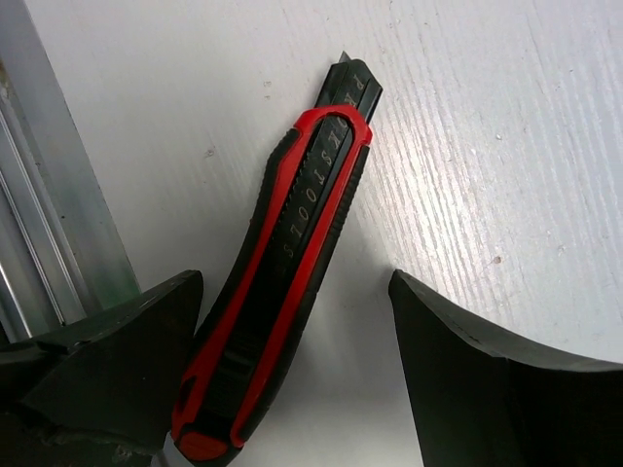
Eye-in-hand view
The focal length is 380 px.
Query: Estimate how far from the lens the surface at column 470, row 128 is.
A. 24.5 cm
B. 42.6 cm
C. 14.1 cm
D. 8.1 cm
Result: C
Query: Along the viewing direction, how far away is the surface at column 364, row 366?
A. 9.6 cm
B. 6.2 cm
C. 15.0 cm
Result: C
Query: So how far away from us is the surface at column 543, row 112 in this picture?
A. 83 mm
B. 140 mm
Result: B
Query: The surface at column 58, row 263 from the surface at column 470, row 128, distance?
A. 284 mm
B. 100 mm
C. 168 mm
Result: C
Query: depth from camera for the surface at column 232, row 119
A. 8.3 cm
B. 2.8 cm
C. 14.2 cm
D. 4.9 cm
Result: C
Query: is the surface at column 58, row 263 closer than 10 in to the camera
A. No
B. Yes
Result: B
